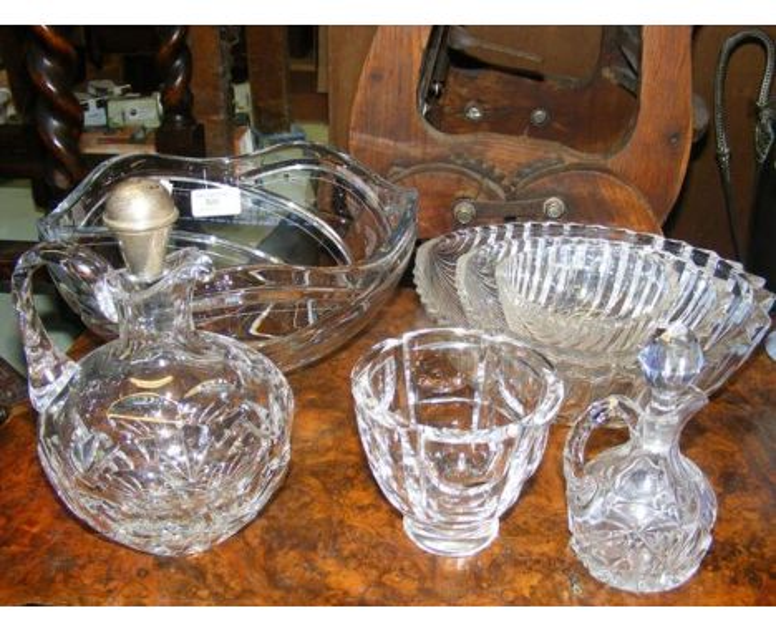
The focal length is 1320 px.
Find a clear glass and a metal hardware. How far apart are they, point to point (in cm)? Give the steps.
Clear glass: pixel (262, 249), depth ≈ 106.3 cm
Metal hardware: pixel (509, 209), depth ≈ 104.0 cm
Difference across the image ≈ 19.9 cm
Depth difference = 106.3 - 104.0 = 2.3 cm
Total distance = sqrt(difference across the image^2 + depth difference^2) = sqrt(19.9^2 + 2.3^2) = 20.0 cm
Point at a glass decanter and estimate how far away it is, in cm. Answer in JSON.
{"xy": [153, 395], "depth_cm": 82.3}
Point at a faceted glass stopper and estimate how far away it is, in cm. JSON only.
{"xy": [672, 358], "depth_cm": 76.1}
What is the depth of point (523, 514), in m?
0.849
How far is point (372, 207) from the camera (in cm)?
103.9
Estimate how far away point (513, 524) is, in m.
0.842
